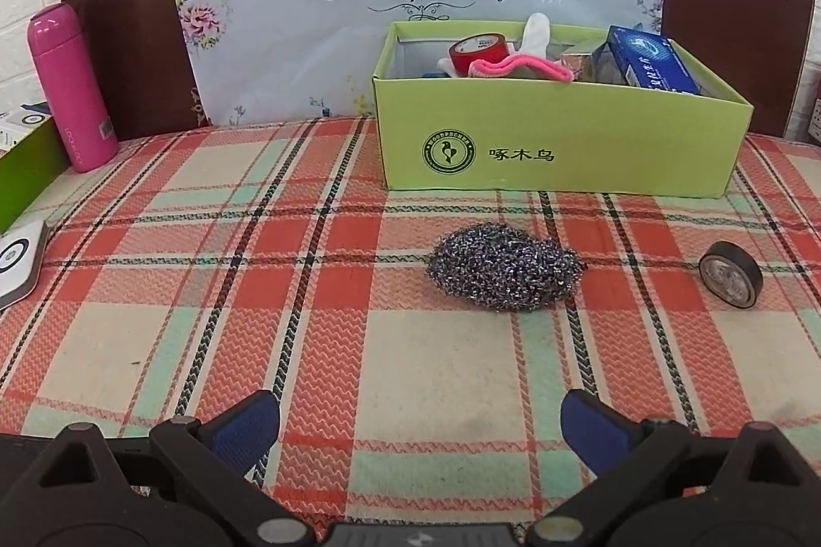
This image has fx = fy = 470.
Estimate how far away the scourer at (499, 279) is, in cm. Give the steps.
True span ~ 4.4 cm
Edges: (490, 308), (517, 229)
Apparent span = sqrt((517 - 490)**2 + (308 - 229)**2) = 83 px
Distance from the camera = focal length * true span / apparent span = 470 * 4.4 / 83 = 24.9 cm
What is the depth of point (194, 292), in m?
0.275
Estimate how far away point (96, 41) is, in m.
0.393
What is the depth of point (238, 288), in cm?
27.6
